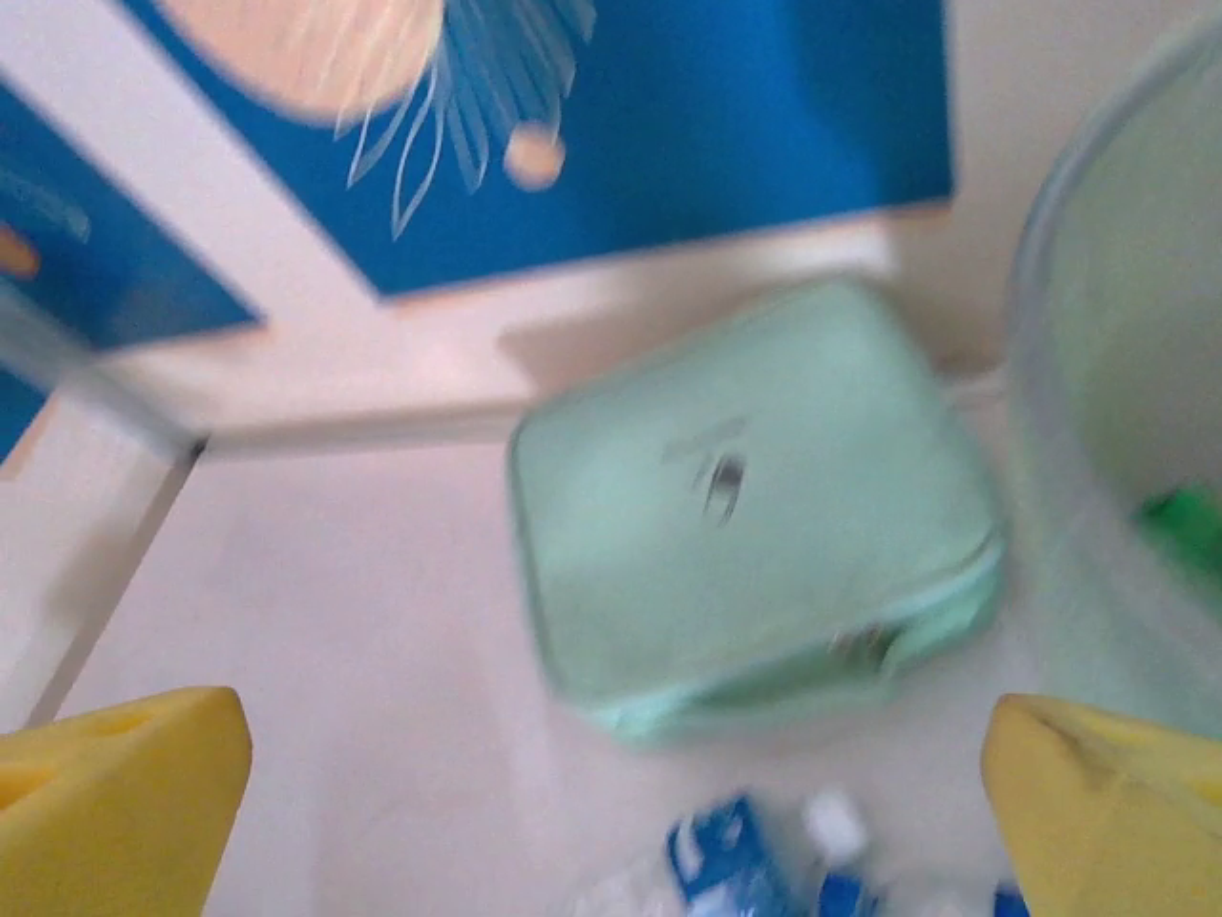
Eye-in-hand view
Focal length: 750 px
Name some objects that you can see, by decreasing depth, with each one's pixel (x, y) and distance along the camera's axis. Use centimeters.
- blue poster: [79, 251], 60.9 cm
- blue poster: [434, 142], 44.8 cm
- mint green zippered case: [776, 512], 40.1 cm
- small white cap: [833, 820], 34.8 cm
- blue and white packet: [722, 862], 34.0 cm
- translucent plastic bin: [1116, 342], 24.9 cm

